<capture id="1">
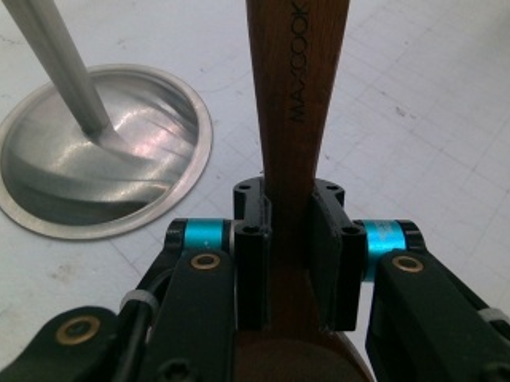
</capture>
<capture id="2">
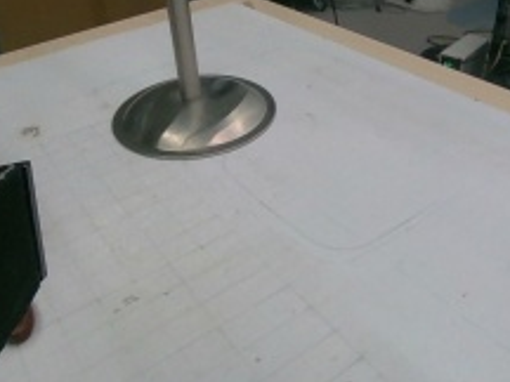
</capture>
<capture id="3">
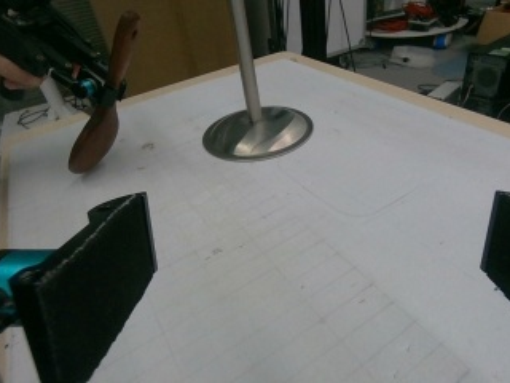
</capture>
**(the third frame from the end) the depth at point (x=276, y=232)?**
In camera coordinates, point (x=276, y=232) has a depth of 9.8 centimeters.

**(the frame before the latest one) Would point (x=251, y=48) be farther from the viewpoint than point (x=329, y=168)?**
Yes.

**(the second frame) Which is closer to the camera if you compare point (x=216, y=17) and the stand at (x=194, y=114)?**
Checking point (x=216, y=17) against the stand at (x=194, y=114), the one with less depth is the stand at (x=194, y=114).

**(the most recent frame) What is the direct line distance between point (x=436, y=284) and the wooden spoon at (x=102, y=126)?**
Straight-line distance, point (x=436, y=284) to the wooden spoon at (x=102, y=126): 36.5 centimeters.

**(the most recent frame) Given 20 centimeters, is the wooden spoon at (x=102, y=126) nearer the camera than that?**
No.

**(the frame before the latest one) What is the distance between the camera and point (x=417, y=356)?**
Point (x=417, y=356) appears at a camera distance of 25.8 centimeters.

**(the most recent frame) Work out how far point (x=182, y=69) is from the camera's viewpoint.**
Point (x=182, y=69) lies at roughly 201.3 centimeters from the camera.

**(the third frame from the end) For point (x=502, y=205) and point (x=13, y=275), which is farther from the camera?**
Looking at point (x=502, y=205) and point (x=13, y=275), the one further back is point (x=502, y=205).

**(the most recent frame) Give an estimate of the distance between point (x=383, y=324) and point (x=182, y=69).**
The distance of point (x=383, y=324) from point (x=182, y=69) is about 201.8 centimeters.

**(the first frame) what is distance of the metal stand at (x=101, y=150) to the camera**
The distance from the camera to the metal stand at (x=101, y=150) is 22.2 centimeters.

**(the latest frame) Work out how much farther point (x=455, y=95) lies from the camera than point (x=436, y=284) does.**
Point (x=455, y=95) sits deeper in the scene than point (x=436, y=284), by 147.4 centimeters.

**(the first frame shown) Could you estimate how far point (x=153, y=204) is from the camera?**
Looking through the camera, point (x=153, y=204) is about 21.2 centimeters away.

